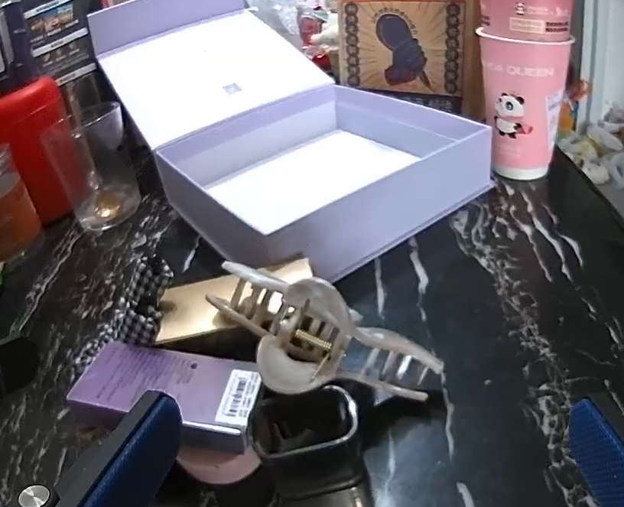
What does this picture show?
A gripper reaches over a black marble-patterned table holding a hair claw clip, small boxes, an open lavender box and some cups.
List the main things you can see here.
Lavender box, hair claw clip, purple box, gold box, black container, pink paper cups, clear cup, red container
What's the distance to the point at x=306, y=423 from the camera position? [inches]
8.4 inches
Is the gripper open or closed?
The gripper is open.
